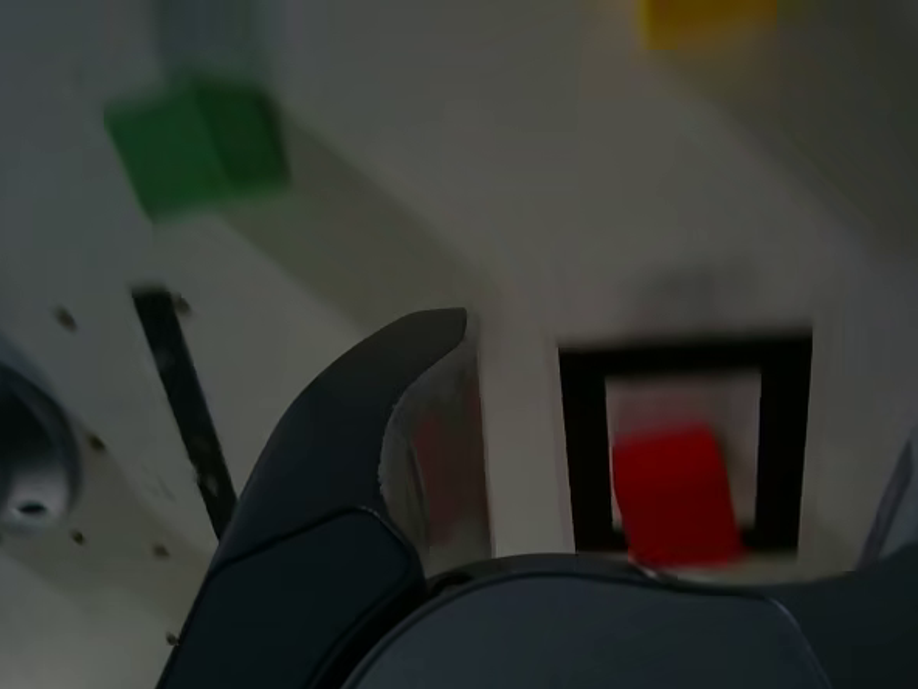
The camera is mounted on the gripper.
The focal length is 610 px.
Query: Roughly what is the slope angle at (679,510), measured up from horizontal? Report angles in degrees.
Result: Around 14°.
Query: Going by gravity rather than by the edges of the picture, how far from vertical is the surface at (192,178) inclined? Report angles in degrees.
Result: Around 87°.
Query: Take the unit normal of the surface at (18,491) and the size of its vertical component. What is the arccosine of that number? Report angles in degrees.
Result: Around 32°.
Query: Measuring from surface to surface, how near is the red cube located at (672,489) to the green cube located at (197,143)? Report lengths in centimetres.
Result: Around 17 cm.
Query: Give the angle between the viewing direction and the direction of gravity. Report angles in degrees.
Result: Around 23°.
